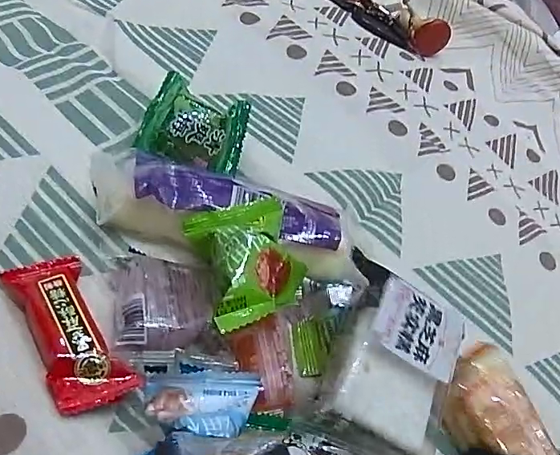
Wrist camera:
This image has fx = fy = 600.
Question: Please tell me the depth of the surface at (x=296, y=233) as seen from the camera. I need it in metres.
Answer: 0.27 metres

Question: Which is nearer to the camera, would you say: the surface at (x=30, y=339) or the surface at (x=319, y=222)?
Answer: The surface at (x=30, y=339)

Question: How far is the surface at (x=286, y=191) from me, looking through this camera? I need it in metres.
Answer: 0.32 metres

Question: Does the surface at (x=58, y=203) lie beyond 0.1 metres of the camera? True or false?
Answer: True

Question: Is the surface at (x=420, y=408) at less than 0.09 metres from the camera? True or false?
Answer: False

